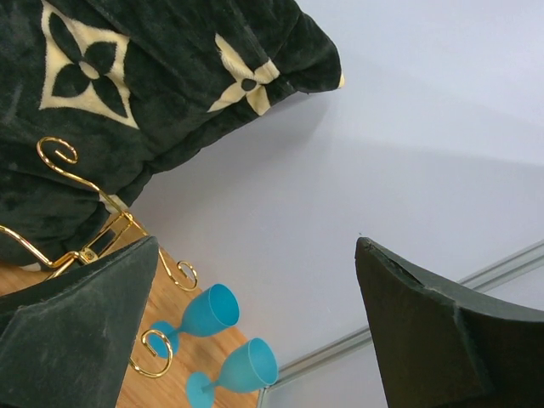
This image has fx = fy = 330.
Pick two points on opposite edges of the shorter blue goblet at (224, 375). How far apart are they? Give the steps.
True size ≈ 18.5 cm
Edge pixels: (186, 390), (274, 357)
Size in pixels = √((274 − 186)² + (390 − 357)²) = 94 px
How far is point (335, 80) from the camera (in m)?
0.541
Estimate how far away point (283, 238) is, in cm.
75.6
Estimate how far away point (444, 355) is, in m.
0.075
